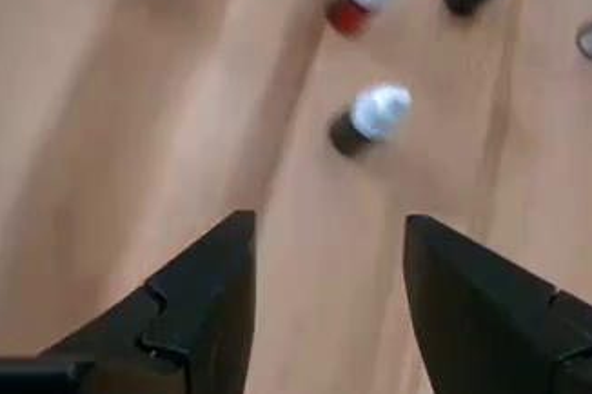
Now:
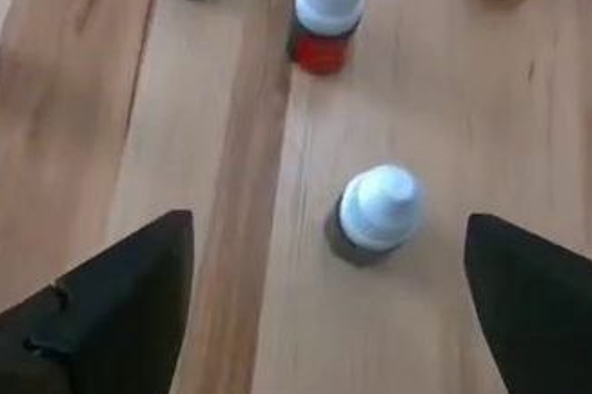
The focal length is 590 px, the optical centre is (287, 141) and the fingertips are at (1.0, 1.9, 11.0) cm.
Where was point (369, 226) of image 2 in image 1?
[376, 118]
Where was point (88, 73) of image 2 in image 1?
out of view
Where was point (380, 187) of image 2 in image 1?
[391, 94]
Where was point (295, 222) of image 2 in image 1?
[308, 124]
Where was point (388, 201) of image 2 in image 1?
[393, 105]
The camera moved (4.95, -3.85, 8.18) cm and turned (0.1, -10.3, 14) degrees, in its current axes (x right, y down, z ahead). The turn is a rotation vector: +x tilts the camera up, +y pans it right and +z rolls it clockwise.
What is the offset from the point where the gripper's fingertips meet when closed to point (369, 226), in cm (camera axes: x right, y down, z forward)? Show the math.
Match in image 1: (376, 118)
Lens distortion: small
Without the rotation = (376, 118) rotated by (-0.1, 10.3, -14) degrees = (479, 83)
Disparity in y = 83 - 226 = -143 px
Pixels from centre = 83 - 141 = -58 px
Depth = (focal length × move down - pixels from centre × move ahead) / disparity = (590 × (-3.85) - (-58) × 8.18) / (-143) = (-2271.5 - (-474.44)) / (-143) = -1797.06 / (-143) = 12.6 cm
Right of the camera = (x - centre x) × depth / focal length = (369 - 287) × 12.6 / 590 = 1.8 cm
Down from the camera = (y - centre y) × depth / focal length = (226 - 141) × 12.6 / 590 = 1.8 cm
Offset = (right, down, depth) - fingertips = (1.8, 1.8, 12.6) - (1.0, 1.9, 11.0) = (0.8, -0.1, 1.6) cm
Between the fingers? no
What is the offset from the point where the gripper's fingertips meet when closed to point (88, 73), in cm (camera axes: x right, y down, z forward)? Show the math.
Match in image 1: out of view, so can't triangulate
Depth ≈ 17.3 cm
Right of the camera = (x - centre x) × depth / focal length = (88 - 287) × 17.3 / 590 = -5.8 cm
Down from the camera = (y - centre y) × depth / focal length = (73 - 141) × 17.3 / 590 = -2.0 cm
Offset = (right, down, depth) - fingertips = (-5.8, -2.0, 17.3) - (1.0, 1.9, 11.0) = (-6.8, -3.9, 6.3) cm
Between the fingers? no
